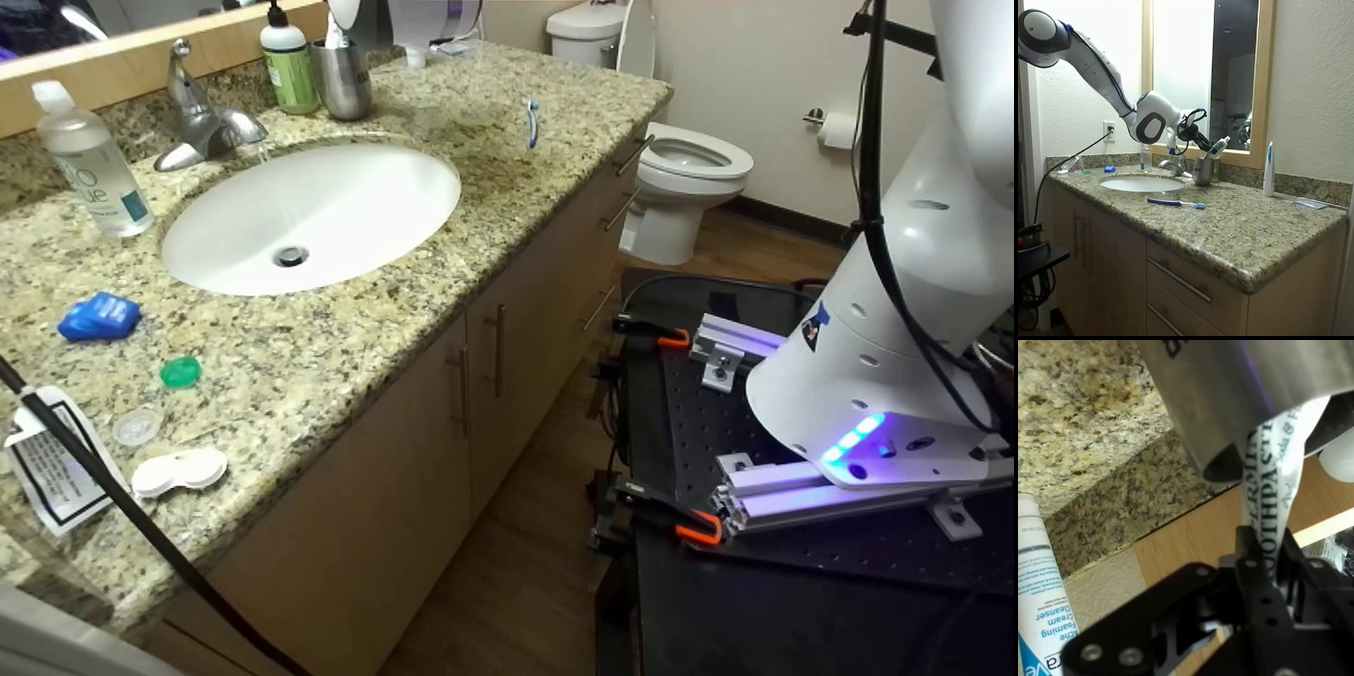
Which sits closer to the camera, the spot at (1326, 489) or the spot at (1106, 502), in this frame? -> the spot at (1326, 489)
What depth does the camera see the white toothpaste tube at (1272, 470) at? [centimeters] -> approx. 12.1 centimetres
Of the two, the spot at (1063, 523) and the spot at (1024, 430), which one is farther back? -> the spot at (1063, 523)
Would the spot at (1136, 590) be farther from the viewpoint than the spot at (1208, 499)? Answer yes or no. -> yes
